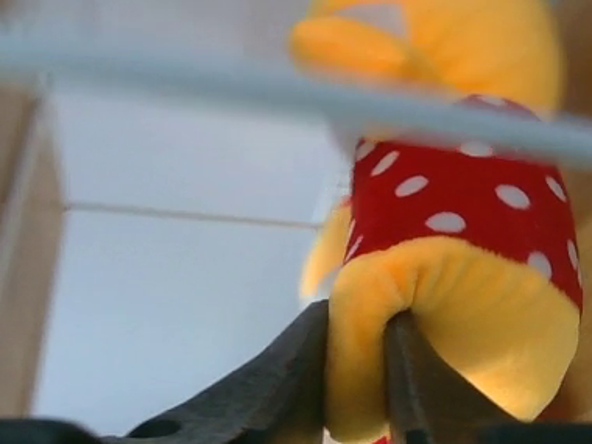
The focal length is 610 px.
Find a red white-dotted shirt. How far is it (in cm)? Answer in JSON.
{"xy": [486, 198], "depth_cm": 15.0}
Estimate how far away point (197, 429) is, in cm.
7.5
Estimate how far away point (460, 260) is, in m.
0.133
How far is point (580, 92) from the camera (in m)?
0.262
